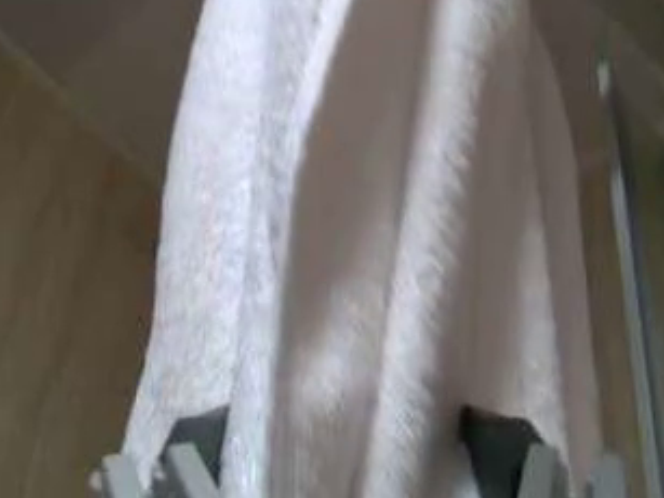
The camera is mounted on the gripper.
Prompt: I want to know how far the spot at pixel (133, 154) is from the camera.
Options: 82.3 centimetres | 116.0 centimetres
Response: 116.0 centimetres

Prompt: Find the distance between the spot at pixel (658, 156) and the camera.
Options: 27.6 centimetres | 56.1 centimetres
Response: 56.1 centimetres

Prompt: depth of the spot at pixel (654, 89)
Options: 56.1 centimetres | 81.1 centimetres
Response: 56.1 centimetres

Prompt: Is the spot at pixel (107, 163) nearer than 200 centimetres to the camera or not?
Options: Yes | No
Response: Yes

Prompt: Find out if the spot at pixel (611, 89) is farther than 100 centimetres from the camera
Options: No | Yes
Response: No

